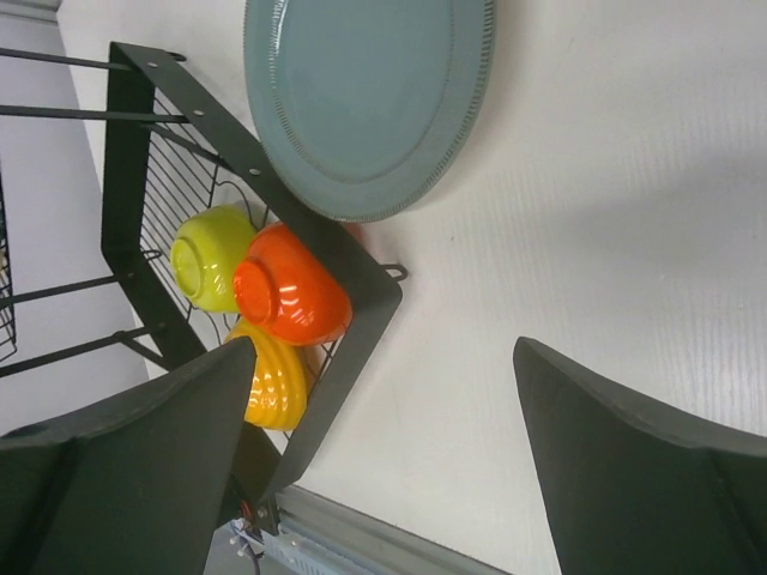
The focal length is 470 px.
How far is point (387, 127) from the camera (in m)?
0.310
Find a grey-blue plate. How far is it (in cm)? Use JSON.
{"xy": [366, 89], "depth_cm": 31.9}
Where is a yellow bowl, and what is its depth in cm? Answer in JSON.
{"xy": [211, 242], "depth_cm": 42.3}
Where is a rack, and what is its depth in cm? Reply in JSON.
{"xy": [165, 167], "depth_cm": 55.1}
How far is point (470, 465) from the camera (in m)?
0.360
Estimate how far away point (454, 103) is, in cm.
26.2
